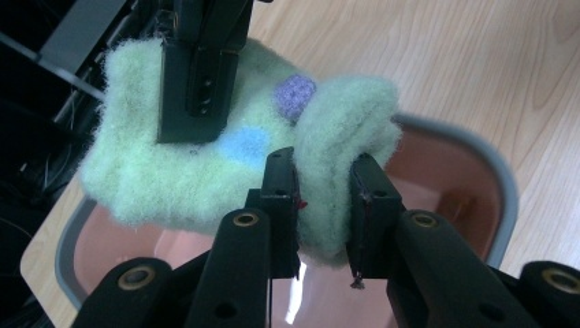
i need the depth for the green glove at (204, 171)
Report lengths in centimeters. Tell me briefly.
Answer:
The depth of the green glove at (204, 171) is 11.4 centimeters.
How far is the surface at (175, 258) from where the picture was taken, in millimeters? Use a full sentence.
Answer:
From where the picture was taken, the surface at (175, 258) is about 287 millimeters away.
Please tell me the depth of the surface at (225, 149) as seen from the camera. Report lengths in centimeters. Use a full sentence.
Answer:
Looking through the camera, the surface at (225, 149) is about 11.0 centimeters away.
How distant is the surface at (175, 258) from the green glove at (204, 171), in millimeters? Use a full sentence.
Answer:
In the real scene, the green glove at (204, 171) and the surface at (175, 258) are separated by 210 millimeters, point to point.
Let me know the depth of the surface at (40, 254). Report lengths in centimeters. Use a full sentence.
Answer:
The surface at (40, 254) has a depth from the camera of 37.5 centimeters.
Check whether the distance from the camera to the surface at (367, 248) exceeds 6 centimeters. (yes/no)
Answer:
yes
